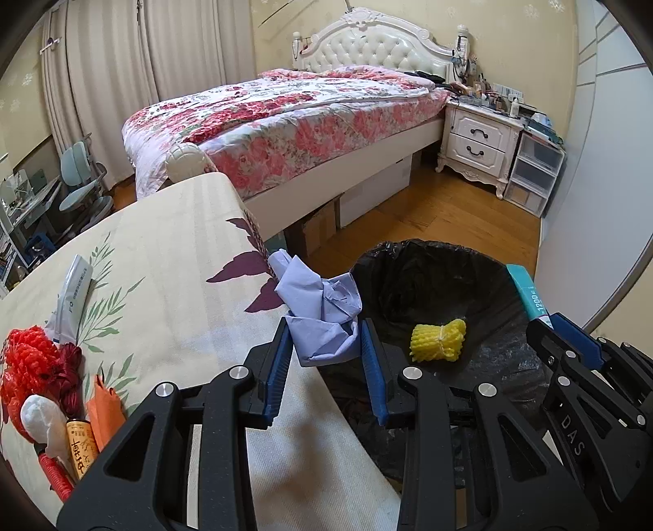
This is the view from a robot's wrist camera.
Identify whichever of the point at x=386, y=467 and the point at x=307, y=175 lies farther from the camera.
point at x=307, y=175

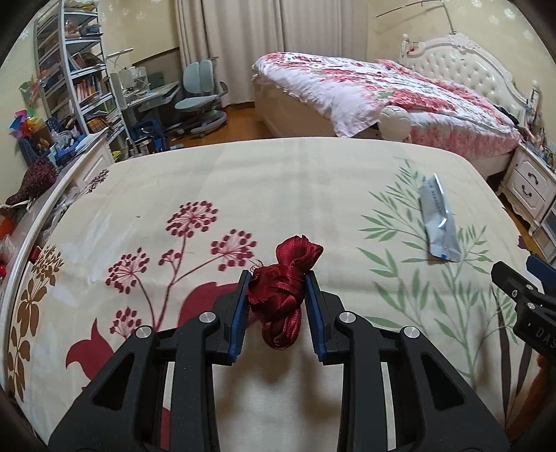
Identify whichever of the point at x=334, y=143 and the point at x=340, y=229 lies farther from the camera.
point at x=334, y=143

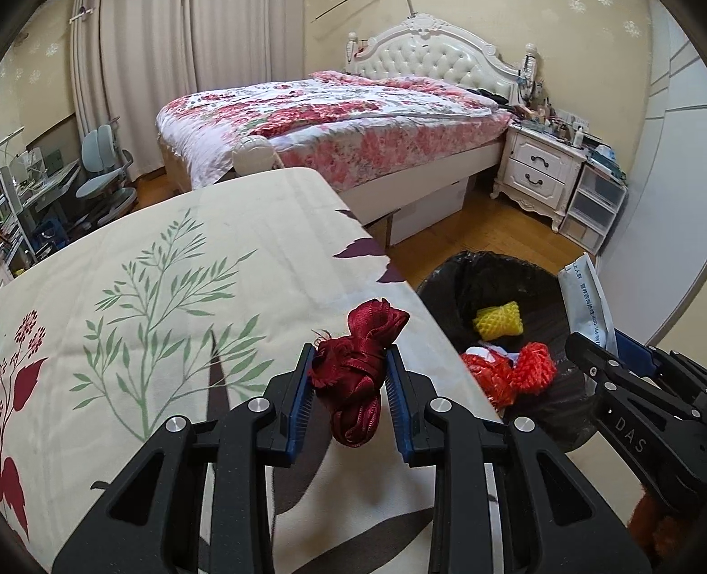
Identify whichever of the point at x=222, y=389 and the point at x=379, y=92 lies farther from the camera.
point at x=379, y=92

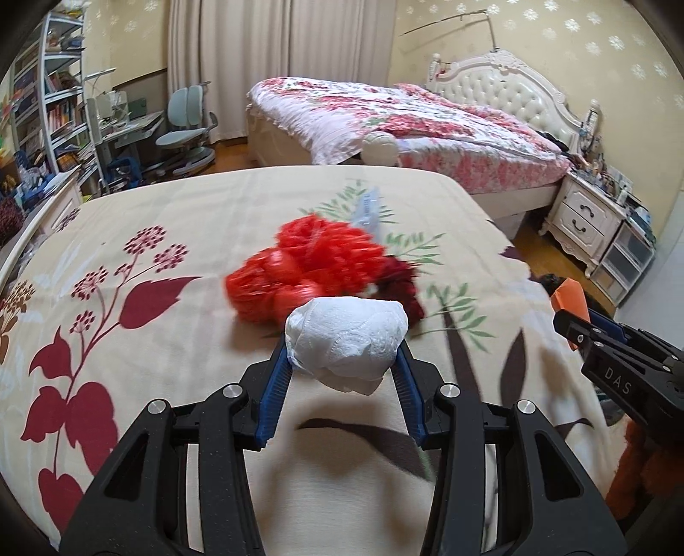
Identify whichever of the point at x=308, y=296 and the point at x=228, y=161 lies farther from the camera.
point at x=228, y=161

